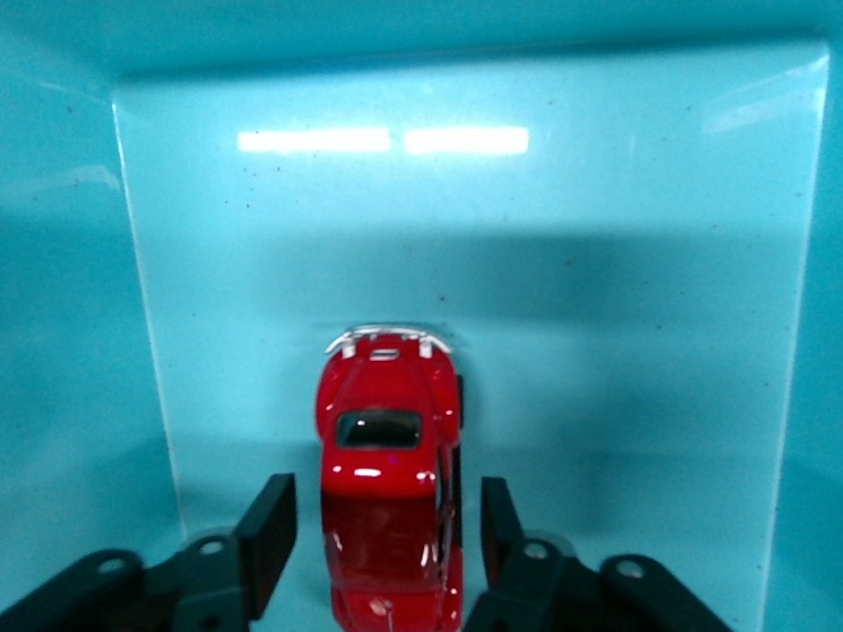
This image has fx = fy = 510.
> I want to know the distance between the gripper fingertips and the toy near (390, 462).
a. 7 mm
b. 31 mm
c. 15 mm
b
